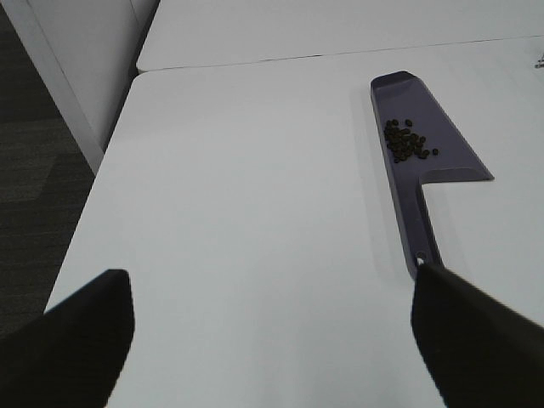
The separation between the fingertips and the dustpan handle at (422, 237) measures 336 mm.
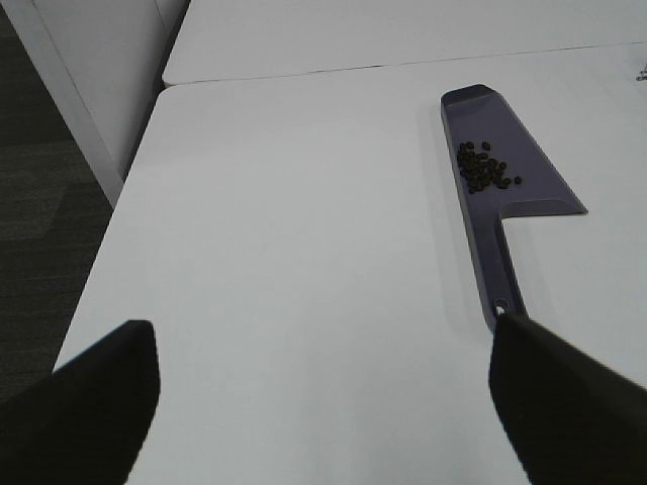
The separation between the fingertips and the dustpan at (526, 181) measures 435 mm.
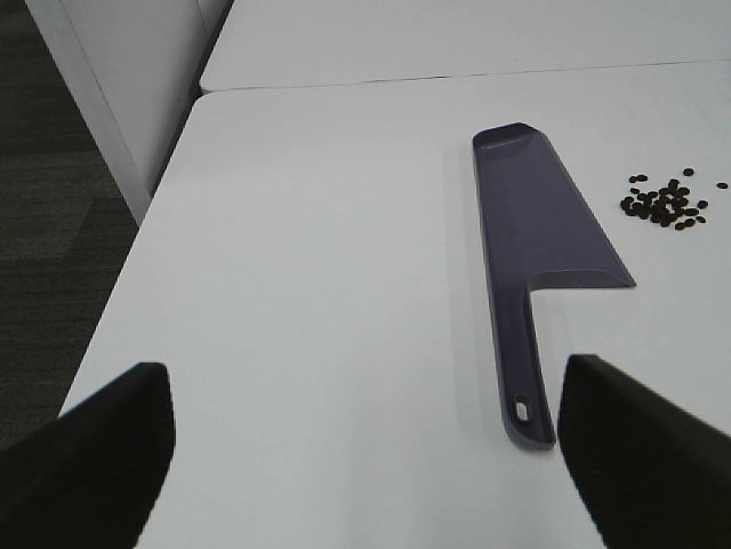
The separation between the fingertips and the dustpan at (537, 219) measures 408 mm.
